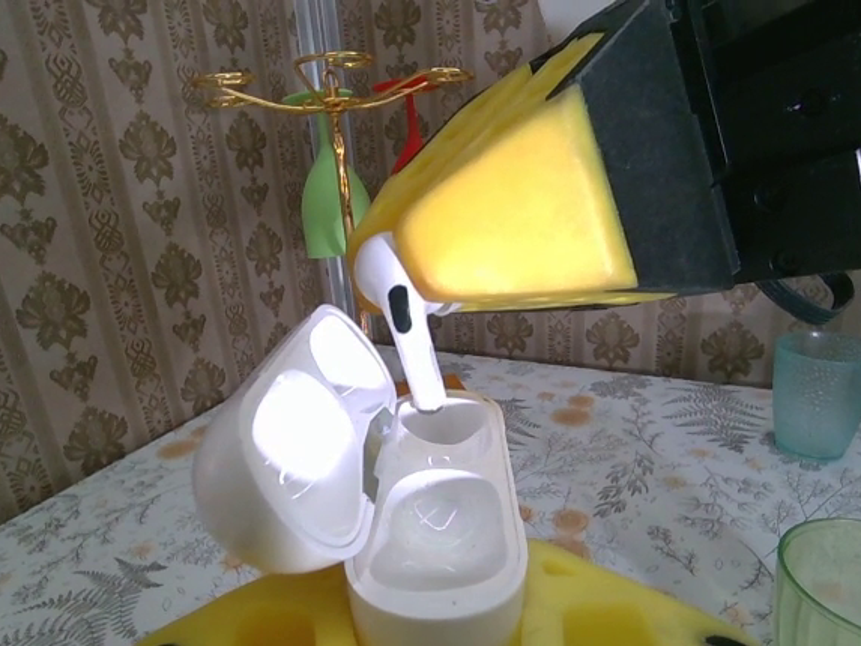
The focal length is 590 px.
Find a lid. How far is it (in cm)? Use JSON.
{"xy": [280, 496], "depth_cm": 5.8}
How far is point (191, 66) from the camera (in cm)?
64.0
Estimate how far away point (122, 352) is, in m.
0.605
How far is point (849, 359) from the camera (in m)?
0.499
